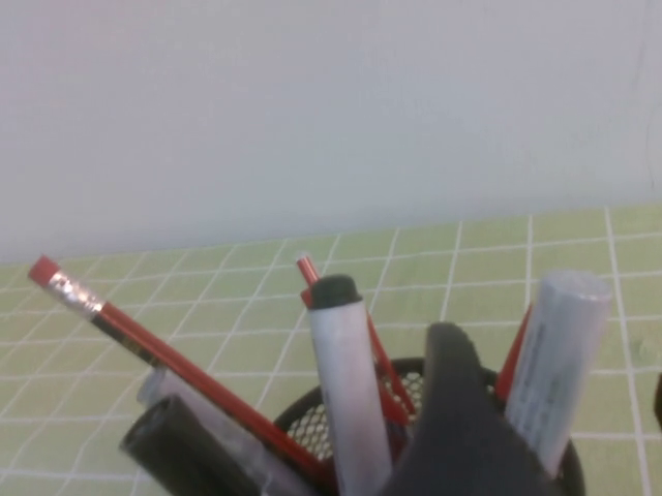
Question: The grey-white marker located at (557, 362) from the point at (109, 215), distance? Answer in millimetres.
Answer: ~510 mm

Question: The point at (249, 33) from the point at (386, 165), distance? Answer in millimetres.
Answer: ~139 mm

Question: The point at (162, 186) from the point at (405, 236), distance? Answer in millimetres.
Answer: ~218 mm

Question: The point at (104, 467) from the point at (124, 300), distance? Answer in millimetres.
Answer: ~187 mm

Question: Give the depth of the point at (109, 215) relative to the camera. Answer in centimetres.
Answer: ~58.2 cm

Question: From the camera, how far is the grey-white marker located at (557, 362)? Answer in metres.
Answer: ~0.143 m

